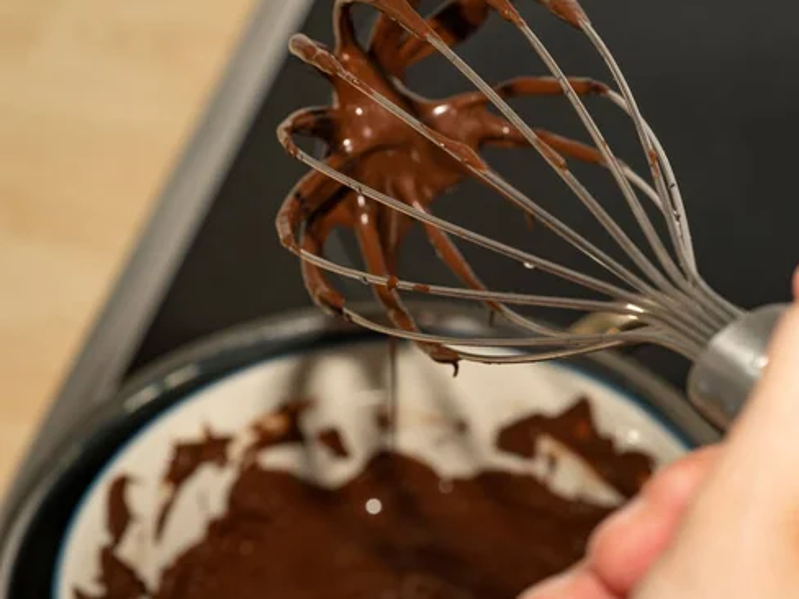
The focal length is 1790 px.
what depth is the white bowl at 21.1 inches
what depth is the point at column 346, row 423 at 21.0 inches
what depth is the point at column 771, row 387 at 13.0 inches
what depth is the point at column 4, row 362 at 21.5 inches
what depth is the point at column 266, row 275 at 22.3 inches
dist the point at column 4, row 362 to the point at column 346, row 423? 4.2 inches
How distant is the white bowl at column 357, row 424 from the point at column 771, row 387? 8.9 inches
